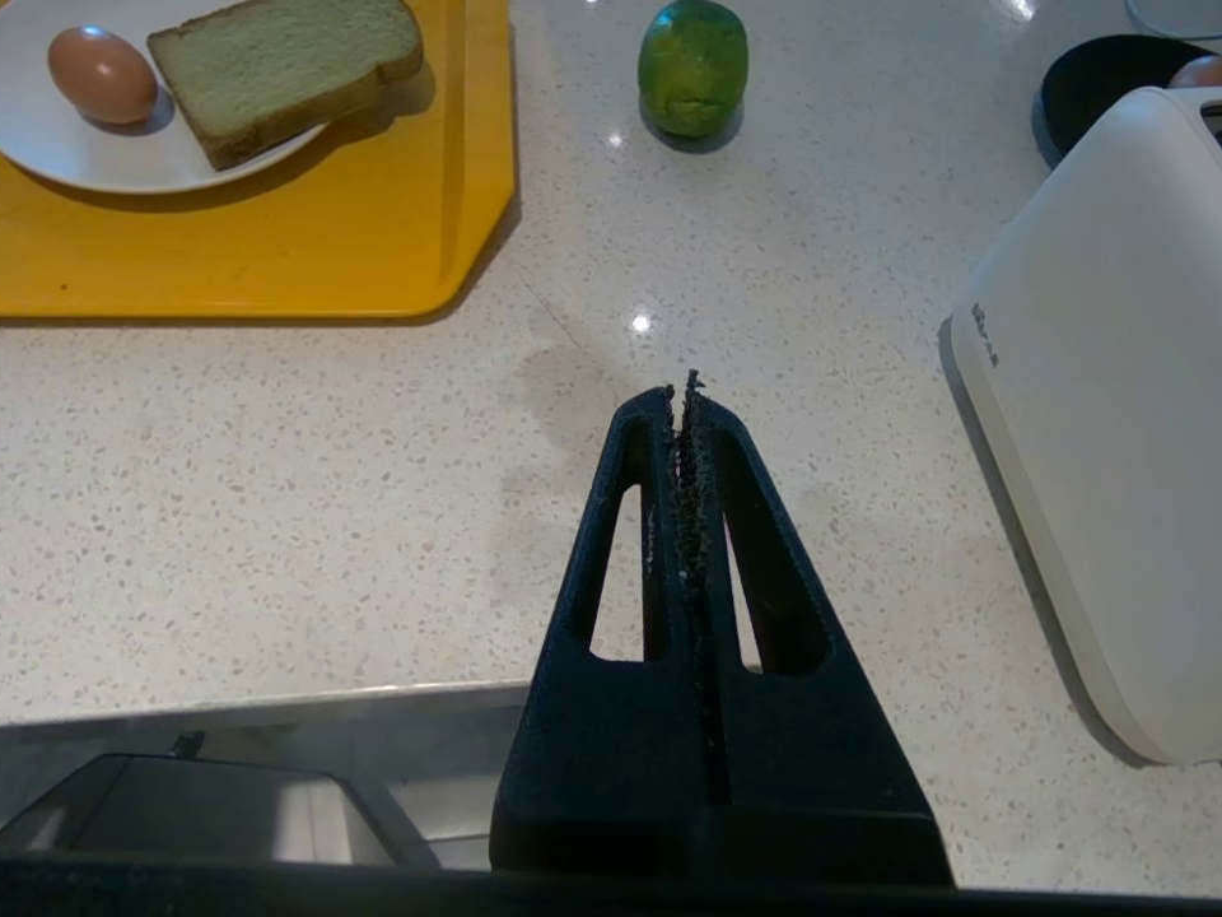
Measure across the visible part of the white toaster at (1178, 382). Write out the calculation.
Real size ≈ 23.9 cm
Opposite edges: (1178, 91), (1178, 762)
Apparent size = 762 − 91 = 671 px
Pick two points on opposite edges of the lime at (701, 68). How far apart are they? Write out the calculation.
Real size ≈ 6.0 cm
Opposite edges: (638, 68), (747, 68)
Apparent size = 747 − 638 = 109 px
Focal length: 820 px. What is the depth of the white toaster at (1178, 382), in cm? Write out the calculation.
Distance from the camera = focal length × real size ÷ apparent size = 820 × 23.9 ÷ 671 = 29.2 cm
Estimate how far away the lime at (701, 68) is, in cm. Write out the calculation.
Distance from the camera = focal length × real size ÷ apparent size = 820 × 6.0 ÷ 109 = 45.1 cm
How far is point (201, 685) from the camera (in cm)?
31.0
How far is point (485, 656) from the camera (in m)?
0.33
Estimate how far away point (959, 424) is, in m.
0.41
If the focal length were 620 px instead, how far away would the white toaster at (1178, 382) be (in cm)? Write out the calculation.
Distance from the camera = focal length × real size ÷ apparent size = 620 × 23.9 ÷ 671 = 22.1 cm
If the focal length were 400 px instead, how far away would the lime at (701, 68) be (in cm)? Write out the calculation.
Distance from the camera = focal length × real size ÷ apparent size = 400 × 6.0 ÷ 109 = 22.0 cm
